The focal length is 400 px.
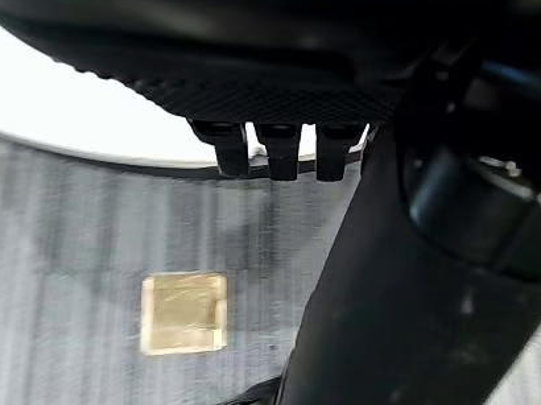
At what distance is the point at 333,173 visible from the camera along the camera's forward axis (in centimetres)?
14.5

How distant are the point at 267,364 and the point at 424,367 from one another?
57.0 centimetres

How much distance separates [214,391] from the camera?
0.573m

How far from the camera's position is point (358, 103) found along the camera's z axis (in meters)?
0.070

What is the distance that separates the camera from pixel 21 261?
2.091 feet

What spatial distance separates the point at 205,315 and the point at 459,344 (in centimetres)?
58.9

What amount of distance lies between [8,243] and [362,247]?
715 mm

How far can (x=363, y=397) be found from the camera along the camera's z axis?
6.9 centimetres

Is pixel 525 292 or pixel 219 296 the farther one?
pixel 219 296

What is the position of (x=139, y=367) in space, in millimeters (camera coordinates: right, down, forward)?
(-188, 239, 585)

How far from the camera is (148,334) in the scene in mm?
601

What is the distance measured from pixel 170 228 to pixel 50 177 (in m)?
0.210

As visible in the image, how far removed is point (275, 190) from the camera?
26.64 inches

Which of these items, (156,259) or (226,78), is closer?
(226,78)

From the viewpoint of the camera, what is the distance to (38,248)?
2.116 ft

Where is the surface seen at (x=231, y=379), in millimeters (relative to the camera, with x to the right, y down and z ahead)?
(-56, 260, 579)

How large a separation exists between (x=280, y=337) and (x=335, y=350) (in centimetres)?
55.5

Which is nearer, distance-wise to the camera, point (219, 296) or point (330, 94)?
point (330, 94)

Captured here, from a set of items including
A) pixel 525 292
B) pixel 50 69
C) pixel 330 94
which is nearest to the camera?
pixel 525 292

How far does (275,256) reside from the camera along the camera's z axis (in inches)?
25.17

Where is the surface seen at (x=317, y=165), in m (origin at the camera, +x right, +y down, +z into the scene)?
(0.017, -0.013, 0.141)

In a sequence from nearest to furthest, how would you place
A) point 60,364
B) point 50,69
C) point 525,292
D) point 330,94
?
point 525,292 → point 330,94 → point 50,69 → point 60,364

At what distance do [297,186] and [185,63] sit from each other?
61.7 cm
